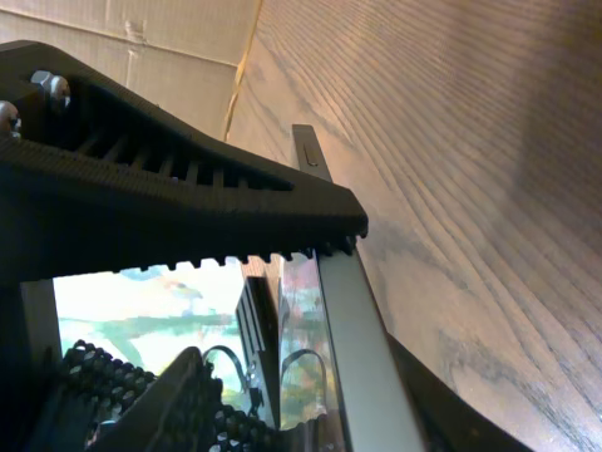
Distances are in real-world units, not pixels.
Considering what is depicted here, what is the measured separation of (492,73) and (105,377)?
212 millimetres

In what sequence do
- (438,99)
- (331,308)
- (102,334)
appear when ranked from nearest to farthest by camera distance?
(331,308)
(438,99)
(102,334)

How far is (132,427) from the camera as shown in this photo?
60 mm

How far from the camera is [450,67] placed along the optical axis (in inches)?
9.11

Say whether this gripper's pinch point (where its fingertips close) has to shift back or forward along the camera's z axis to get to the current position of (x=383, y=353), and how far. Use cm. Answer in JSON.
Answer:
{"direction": "back", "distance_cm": 3.8}

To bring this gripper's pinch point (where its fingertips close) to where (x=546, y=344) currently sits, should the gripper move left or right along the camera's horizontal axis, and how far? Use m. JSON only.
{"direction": "right", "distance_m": 0.102}

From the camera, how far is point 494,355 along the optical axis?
18.6 centimetres

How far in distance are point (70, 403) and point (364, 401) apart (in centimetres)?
9.8

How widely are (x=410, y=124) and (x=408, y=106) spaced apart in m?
0.01

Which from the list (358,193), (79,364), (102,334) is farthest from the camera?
(102,334)

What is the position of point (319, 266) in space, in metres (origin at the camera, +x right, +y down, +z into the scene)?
(0.003, 0.007, 0.070)

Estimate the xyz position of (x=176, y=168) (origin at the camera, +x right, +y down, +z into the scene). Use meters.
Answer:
(-0.025, -0.011, 0.080)

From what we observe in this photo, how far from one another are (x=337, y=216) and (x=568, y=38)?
0.523ft

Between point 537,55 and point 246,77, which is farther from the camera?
point 246,77

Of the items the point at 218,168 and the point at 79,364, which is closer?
the point at 218,168

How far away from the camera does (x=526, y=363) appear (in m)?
0.17

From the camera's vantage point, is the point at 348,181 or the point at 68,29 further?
the point at 68,29

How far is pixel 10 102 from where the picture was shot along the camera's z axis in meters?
0.06

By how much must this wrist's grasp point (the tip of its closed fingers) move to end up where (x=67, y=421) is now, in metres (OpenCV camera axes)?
(-0.057, 0.019, 0.012)

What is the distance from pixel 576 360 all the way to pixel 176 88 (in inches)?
26.38

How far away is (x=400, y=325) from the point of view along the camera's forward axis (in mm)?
246

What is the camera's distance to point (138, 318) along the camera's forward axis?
3.261 ft

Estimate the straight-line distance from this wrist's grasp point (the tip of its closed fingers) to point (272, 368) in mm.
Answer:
292

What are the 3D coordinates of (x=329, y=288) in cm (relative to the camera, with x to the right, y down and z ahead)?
(0.4, 1.0, 6.6)

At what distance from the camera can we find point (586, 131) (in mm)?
161

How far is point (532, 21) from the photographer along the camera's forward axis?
0.19 m

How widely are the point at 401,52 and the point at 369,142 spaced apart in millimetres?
63
